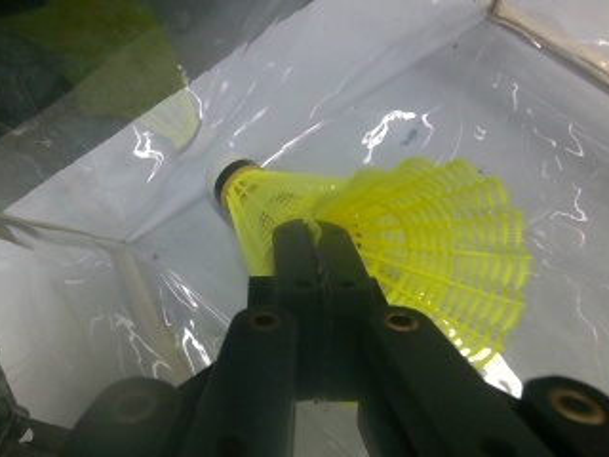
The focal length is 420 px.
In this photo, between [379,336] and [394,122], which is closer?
[379,336]

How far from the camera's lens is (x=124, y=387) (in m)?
0.060

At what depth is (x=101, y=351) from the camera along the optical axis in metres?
0.192

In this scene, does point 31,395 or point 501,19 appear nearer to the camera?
point 31,395

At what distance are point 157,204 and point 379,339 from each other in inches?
7.01

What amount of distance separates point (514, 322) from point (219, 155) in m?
0.161

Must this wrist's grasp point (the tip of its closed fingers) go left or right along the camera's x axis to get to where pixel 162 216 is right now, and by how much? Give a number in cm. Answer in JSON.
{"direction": "left", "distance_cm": 7.5}

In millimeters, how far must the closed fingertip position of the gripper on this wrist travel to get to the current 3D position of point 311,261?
19

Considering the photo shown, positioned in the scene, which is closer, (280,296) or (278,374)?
(278,374)

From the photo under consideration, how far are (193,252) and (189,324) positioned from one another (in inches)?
1.45

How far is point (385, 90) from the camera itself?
0.737 ft

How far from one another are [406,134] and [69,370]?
0.664 feet

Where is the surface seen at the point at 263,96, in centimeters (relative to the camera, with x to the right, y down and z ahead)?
(-2.4, -7.6, 23.8)

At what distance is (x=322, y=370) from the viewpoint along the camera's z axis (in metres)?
0.083

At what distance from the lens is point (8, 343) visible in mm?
202

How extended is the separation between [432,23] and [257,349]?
0.230 metres

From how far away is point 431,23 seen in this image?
23.6 centimetres

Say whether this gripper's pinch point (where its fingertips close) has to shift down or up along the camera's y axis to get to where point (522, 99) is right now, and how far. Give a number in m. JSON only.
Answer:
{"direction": "up", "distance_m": 0.069}

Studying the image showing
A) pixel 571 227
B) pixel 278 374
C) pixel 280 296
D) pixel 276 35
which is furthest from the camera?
pixel 276 35

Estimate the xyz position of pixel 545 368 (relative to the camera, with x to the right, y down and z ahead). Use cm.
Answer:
(9.0, 5.3, 16.3)

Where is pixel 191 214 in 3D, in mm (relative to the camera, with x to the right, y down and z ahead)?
(-60, -7, 214)

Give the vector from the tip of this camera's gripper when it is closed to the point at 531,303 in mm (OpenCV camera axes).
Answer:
(91, 24, 59)

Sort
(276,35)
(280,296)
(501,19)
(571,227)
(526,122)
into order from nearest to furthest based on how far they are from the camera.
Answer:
1. (280,296)
2. (571,227)
3. (526,122)
4. (501,19)
5. (276,35)

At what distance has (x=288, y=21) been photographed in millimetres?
257

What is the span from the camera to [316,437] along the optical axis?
0.162 metres

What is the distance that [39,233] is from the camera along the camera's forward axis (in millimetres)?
226

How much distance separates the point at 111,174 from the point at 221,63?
96 millimetres
